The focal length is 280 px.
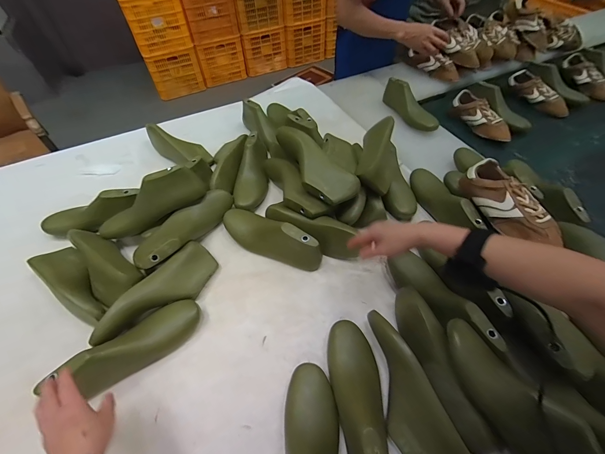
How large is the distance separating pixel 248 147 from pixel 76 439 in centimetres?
64.1

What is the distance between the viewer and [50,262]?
23.19 inches

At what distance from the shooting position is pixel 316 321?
55.8 centimetres

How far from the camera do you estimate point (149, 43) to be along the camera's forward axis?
2.234 meters

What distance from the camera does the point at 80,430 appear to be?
33.6 cm

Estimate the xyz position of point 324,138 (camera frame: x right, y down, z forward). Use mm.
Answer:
(57, -227, 728)

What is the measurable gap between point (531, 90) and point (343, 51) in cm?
75.3

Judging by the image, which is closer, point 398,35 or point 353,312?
point 353,312

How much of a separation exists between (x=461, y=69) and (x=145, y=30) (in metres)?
2.288

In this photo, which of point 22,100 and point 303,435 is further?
point 22,100

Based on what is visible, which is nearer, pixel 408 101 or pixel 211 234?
pixel 211 234

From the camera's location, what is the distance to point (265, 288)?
0.600 meters

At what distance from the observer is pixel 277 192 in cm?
77.2

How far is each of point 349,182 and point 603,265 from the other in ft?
1.326

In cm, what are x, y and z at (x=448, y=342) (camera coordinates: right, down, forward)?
(23.4, 18.6, 45.3)

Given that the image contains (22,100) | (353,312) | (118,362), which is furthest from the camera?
(22,100)

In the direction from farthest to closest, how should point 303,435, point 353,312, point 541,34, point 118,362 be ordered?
point 541,34, point 353,312, point 118,362, point 303,435

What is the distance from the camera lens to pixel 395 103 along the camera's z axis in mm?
975

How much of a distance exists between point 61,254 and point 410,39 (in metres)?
1.250

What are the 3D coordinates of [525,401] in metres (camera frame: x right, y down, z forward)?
(0.321, 0.251, 0.406)

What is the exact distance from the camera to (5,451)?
48.4 centimetres

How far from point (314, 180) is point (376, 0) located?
2.757 feet

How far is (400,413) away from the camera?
432 millimetres
